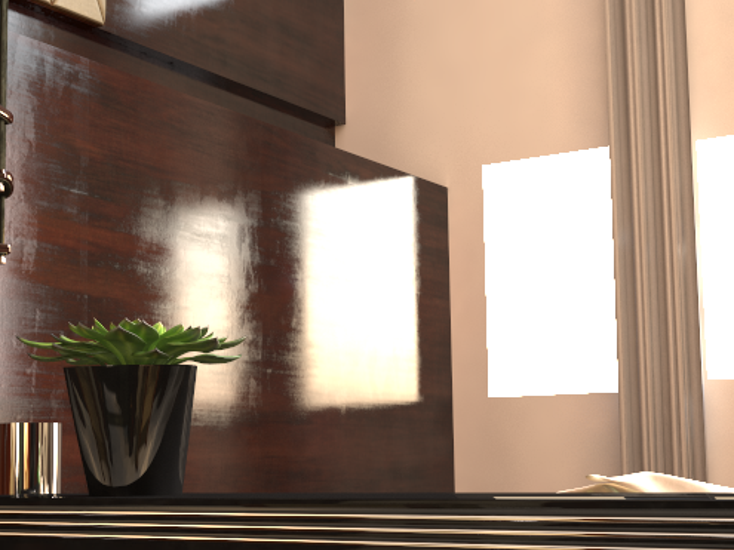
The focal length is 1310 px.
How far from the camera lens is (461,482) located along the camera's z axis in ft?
20.7

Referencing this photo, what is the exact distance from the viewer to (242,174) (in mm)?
5091

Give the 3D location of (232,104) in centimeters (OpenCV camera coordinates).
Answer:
(-64, -80, 619)

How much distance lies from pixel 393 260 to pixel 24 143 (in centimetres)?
229

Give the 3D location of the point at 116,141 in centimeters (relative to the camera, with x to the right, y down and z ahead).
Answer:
(-86, -46, 448)

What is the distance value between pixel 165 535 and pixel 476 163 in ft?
17.3

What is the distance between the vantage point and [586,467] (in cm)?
600

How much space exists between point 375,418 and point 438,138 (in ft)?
5.22

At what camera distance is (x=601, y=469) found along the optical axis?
596 cm

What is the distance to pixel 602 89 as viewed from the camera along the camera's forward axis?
20.3 feet

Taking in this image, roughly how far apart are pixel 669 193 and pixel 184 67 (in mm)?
2217

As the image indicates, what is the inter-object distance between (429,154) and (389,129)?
0.28 metres

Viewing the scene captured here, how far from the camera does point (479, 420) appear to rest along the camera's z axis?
6.31 m

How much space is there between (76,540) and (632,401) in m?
4.73

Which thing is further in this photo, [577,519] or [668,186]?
[668,186]

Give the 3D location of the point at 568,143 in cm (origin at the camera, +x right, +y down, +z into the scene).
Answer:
(95, -62, 624)

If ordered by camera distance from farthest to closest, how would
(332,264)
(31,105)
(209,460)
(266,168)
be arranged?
(332,264) > (266,168) > (209,460) > (31,105)

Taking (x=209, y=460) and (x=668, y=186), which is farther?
(x=668, y=186)

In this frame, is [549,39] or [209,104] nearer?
[209,104]

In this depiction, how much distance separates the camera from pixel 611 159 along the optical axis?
5998 mm

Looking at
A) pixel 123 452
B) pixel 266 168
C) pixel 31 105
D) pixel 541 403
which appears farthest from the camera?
pixel 541 403

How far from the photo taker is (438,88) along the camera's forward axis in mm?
6648

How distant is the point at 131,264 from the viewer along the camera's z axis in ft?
14.7
